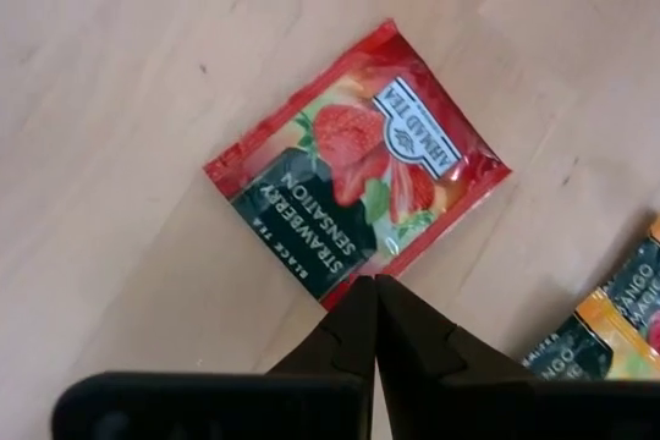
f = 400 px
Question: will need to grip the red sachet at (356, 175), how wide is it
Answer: ~7.2 cm

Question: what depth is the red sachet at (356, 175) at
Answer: ~11.7 cm

